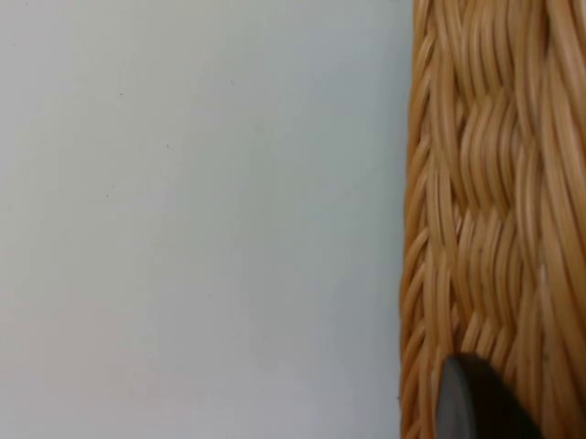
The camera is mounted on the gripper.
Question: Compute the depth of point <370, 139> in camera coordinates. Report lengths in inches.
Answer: 11.8

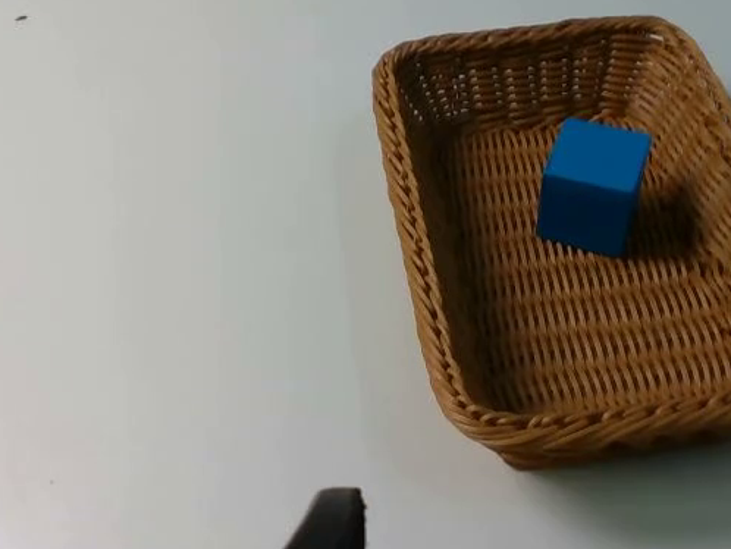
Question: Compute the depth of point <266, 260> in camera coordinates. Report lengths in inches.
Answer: 21.0

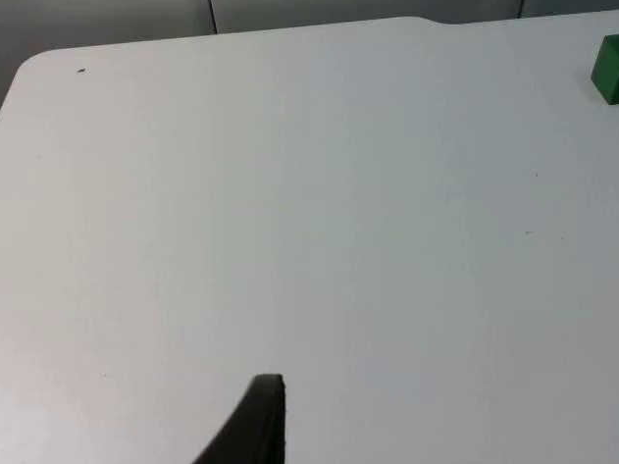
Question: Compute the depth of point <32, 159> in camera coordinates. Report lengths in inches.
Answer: 24.2

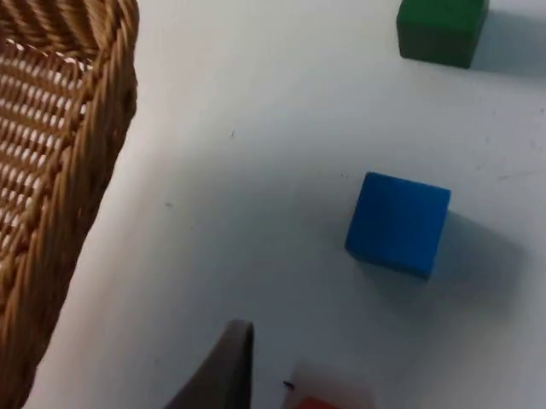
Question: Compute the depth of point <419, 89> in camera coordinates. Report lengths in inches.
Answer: 14.9

